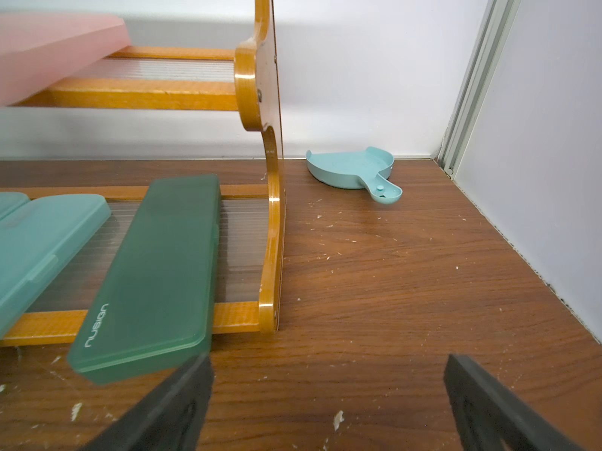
Which of the point at x=367, y=385 and the point at x=537, y=95 is at the greater distance from the camera?
Answer:
the point at x=537, y=95
At what distance from the camera does the point at x=432, y=345 appear, in centimeters?
Answer:
19.6 centimeters
How far does the point at x=218, y=426 sit from the point at x=400, y=23, in centimeters?
Answer:
50.4 centimeters
Determine the additional camera distance of the point at x=400, y=23 over the point at x=577, y=39. (in centimeters)
Answer:
11.1 centimeters
